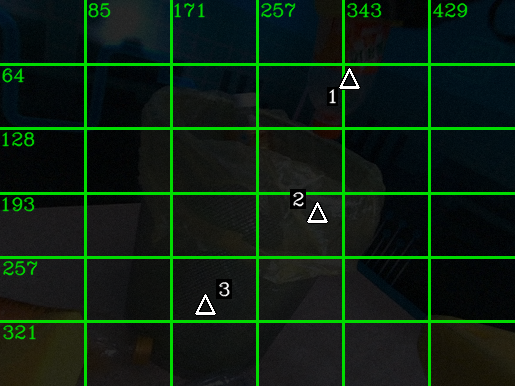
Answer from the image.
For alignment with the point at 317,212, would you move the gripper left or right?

right

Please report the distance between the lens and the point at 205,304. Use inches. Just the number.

13.3

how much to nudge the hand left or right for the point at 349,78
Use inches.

right 3.2

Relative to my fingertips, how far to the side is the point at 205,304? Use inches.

left 1.8

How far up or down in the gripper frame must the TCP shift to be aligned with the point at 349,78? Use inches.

up 1.6

